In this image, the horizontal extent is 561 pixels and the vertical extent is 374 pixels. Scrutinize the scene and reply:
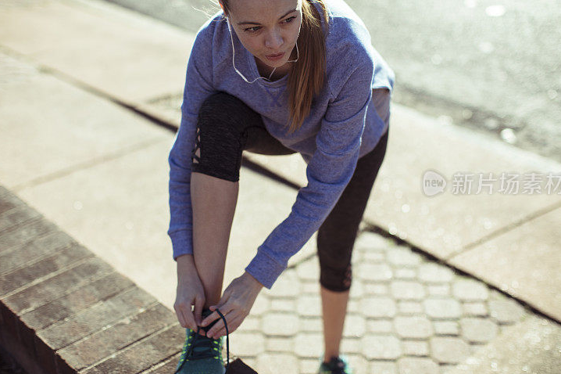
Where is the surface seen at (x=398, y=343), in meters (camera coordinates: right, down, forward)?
(0.46, 0.61, 2.49)

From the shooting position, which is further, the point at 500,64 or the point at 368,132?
the point at 500,64

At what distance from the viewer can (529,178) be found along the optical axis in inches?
141

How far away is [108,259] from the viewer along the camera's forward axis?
2.91 meters

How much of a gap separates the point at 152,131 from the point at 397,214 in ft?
5.62

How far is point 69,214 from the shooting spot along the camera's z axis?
3.23 metres

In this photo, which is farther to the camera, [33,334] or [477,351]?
[477,351]

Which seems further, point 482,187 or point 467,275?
point 482,187

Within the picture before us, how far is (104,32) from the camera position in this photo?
5.76m

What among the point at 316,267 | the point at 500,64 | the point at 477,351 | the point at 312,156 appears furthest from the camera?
the point at 500,64

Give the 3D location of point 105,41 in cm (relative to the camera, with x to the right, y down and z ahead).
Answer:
(-152, -127, 554)

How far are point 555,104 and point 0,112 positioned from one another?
388 cm

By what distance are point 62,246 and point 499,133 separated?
118 inches

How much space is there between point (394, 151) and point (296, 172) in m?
0.66

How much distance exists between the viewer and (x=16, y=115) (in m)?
4.17

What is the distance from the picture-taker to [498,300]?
106 inches

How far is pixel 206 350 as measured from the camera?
179 centimetres

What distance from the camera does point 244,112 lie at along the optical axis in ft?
5.81

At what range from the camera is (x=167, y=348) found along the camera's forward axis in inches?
76.5

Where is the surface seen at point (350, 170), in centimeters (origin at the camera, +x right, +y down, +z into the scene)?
(20, -5, 183)

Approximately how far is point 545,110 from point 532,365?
2.68 m

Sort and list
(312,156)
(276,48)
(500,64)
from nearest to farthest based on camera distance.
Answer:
(276,48) < (312,156) < (500,64)

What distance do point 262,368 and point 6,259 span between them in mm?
1004
